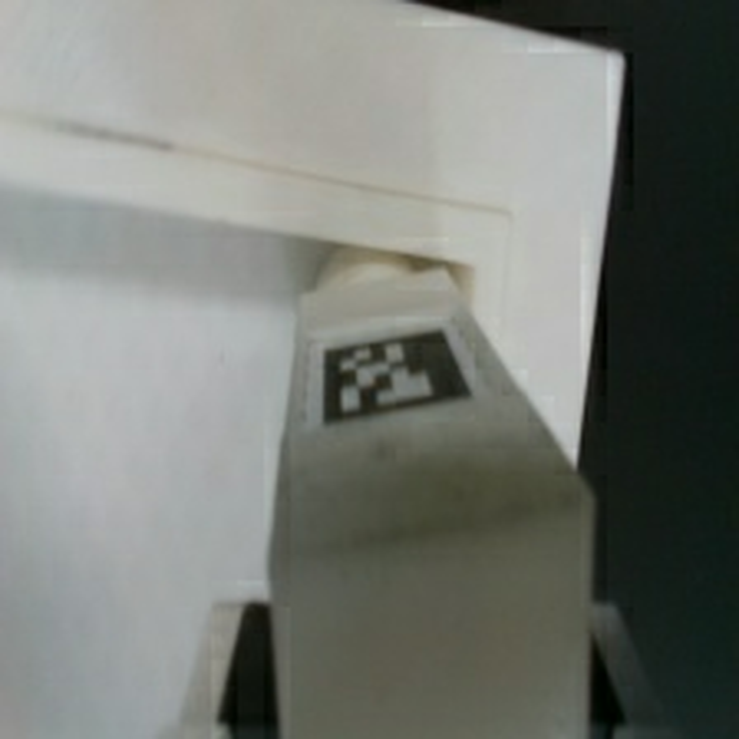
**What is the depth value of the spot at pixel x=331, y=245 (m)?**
0.13 meters

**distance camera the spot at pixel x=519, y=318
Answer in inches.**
4 inches

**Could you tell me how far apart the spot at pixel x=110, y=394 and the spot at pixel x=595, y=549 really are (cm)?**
14 centimeters

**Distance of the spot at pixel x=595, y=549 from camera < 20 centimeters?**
yes

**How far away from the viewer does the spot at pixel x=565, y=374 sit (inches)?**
5 inches

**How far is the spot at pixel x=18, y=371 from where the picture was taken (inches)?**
5 inches

